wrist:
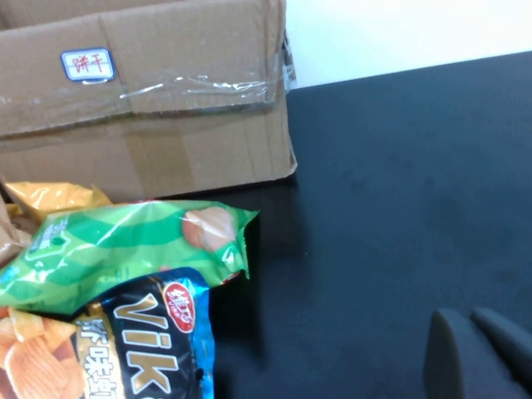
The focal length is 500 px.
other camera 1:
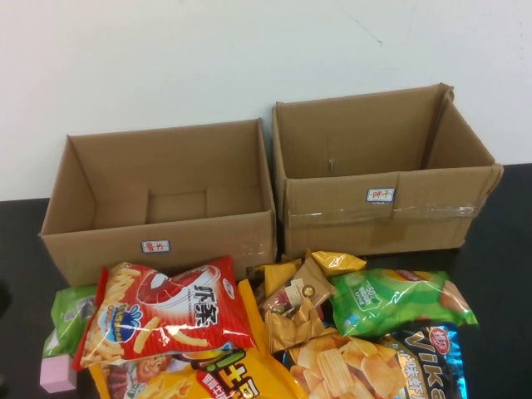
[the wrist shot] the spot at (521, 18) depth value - 610mm
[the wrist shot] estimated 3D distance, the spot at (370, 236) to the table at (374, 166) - 97mm
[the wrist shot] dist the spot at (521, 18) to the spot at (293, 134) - 323mm
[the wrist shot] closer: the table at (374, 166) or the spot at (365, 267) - the spot at (365, 267)
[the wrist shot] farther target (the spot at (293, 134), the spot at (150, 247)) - the spot at (293, 134)
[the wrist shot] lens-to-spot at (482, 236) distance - 392mm
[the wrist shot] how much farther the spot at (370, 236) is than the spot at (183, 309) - 93mm
